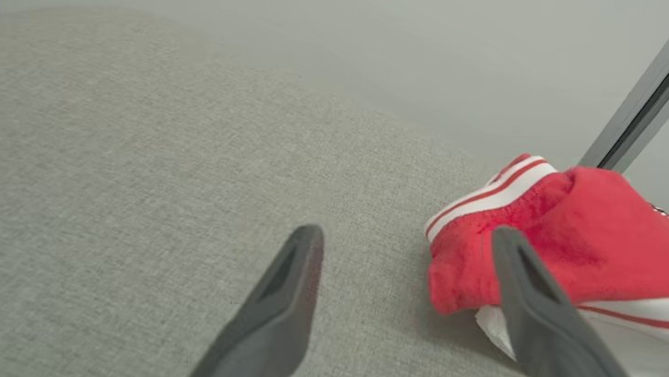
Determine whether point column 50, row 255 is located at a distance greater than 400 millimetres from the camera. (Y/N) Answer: N
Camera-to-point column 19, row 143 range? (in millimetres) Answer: 235 millimetres
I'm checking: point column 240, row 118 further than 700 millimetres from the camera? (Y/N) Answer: N
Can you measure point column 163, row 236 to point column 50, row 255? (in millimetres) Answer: 40 millimetres
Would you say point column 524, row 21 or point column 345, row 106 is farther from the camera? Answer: point column 524, row 21
